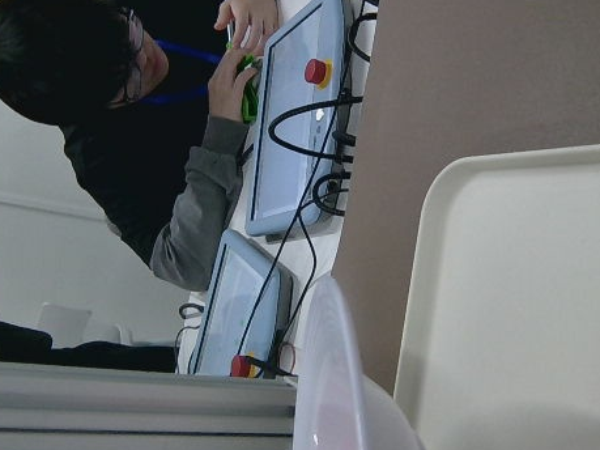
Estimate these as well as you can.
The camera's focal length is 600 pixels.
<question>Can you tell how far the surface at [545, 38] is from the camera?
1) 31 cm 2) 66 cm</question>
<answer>1</answer>
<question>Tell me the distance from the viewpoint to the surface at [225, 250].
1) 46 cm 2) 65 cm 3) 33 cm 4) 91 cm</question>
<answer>4</answer>
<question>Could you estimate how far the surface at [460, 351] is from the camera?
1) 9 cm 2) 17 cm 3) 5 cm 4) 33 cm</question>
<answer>4</answer>
